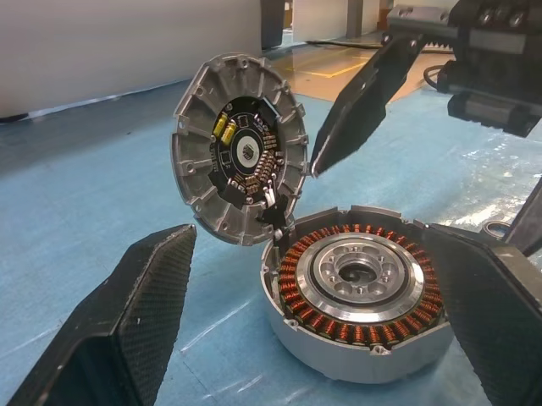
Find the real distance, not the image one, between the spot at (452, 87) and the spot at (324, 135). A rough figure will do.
7 cm
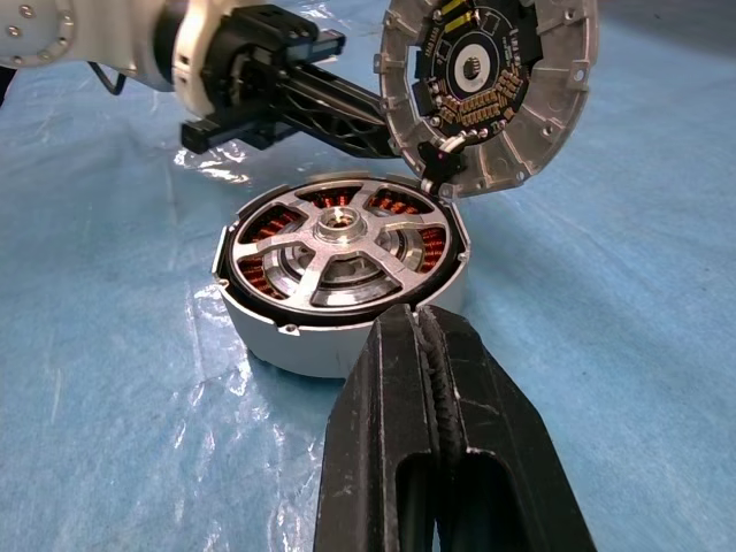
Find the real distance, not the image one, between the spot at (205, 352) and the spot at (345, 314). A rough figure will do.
7 cm
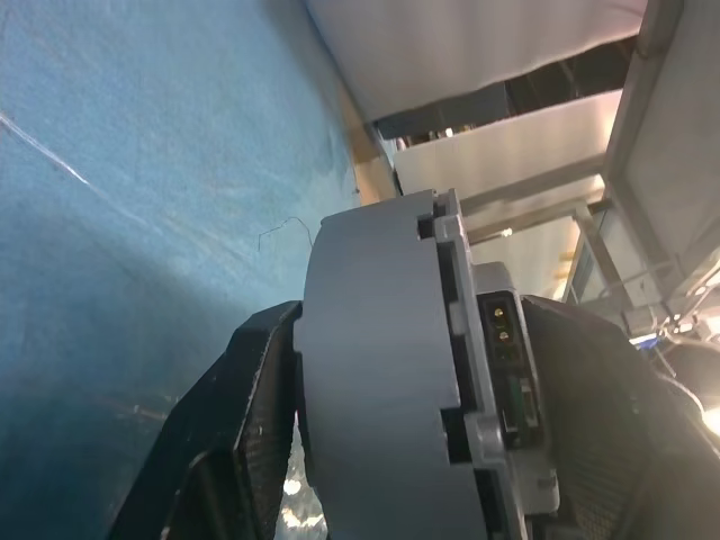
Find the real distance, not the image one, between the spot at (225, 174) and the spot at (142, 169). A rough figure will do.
6 cm
